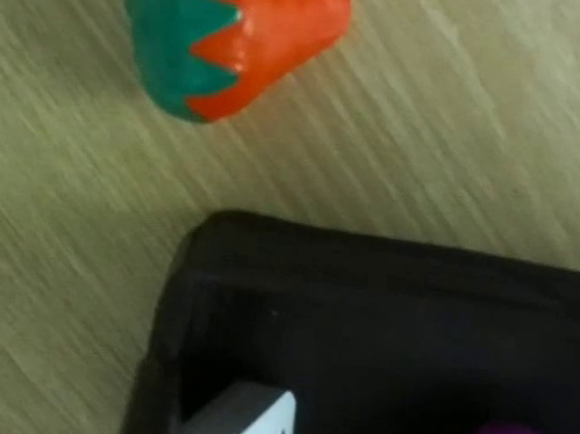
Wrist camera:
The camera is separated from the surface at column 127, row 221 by 22.3 centimeters.
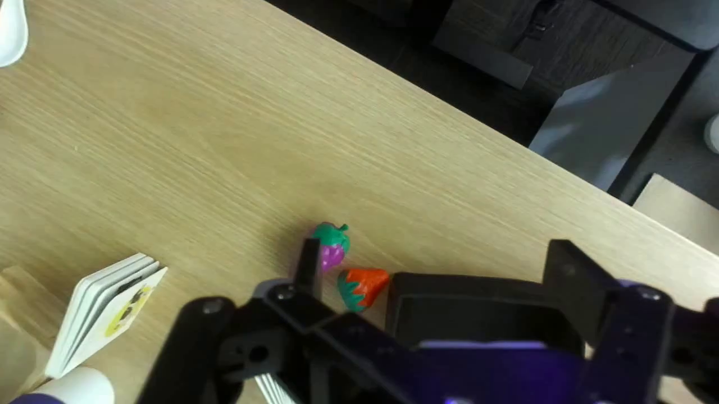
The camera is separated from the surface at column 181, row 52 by 40.8 centimeters.
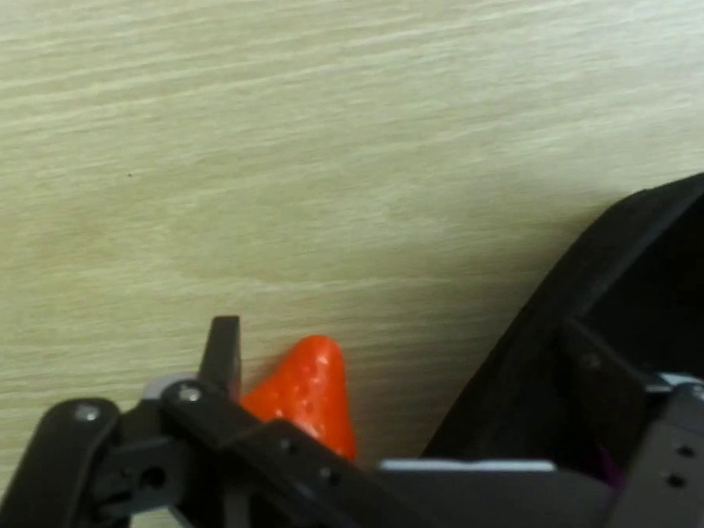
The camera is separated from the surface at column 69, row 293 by 19.7 centimeters.
